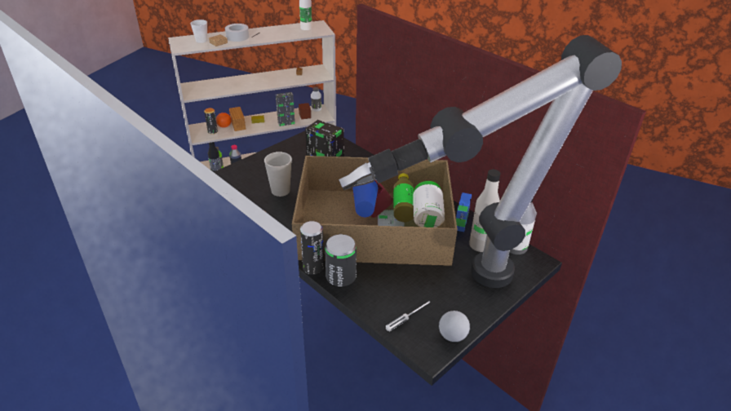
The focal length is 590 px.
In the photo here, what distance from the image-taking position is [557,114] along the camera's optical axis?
1187 millimetres

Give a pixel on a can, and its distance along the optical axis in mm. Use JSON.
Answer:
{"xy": [340, 260], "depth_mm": 1363}

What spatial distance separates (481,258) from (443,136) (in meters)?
0.436

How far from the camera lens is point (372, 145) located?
2.168 meters

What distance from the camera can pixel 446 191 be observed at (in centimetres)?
160.7

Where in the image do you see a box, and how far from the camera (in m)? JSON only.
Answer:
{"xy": [462, 211], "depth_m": 1.550}

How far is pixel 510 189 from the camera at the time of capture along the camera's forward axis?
4.274 feet

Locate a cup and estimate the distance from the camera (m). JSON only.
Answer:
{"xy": [279, 173], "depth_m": 1.640}

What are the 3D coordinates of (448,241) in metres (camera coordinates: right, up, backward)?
(0.203, -0.089, -1.438)

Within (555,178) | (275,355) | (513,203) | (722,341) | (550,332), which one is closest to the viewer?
(275,355)

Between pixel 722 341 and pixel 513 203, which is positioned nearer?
pixel 513 203

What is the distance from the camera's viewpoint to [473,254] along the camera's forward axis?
1.522 metres

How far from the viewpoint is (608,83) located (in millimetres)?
1138

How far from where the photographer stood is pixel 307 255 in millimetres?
1411

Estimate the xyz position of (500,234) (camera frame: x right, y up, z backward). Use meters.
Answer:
(0.305, -0.065, -1.321)

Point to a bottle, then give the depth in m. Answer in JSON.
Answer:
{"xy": [403, 199], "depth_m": 1.539}

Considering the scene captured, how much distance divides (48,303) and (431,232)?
75.51 inches

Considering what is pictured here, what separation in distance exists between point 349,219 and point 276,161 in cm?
28.2

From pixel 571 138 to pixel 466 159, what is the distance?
1.685 feet

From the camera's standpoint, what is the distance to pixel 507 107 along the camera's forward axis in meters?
1.135

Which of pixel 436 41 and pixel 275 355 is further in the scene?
pixel 436 41
